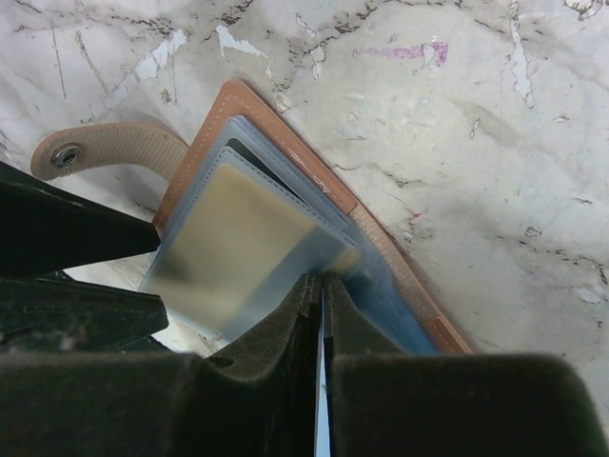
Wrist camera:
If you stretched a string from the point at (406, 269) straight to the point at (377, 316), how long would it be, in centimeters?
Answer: 2.0 cm.
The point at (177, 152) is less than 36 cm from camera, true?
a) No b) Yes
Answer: b
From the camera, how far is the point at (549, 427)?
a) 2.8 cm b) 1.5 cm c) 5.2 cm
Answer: a
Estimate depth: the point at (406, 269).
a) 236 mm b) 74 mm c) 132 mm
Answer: c
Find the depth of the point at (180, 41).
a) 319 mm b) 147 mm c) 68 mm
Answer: b
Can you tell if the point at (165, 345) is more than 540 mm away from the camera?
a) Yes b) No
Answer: b
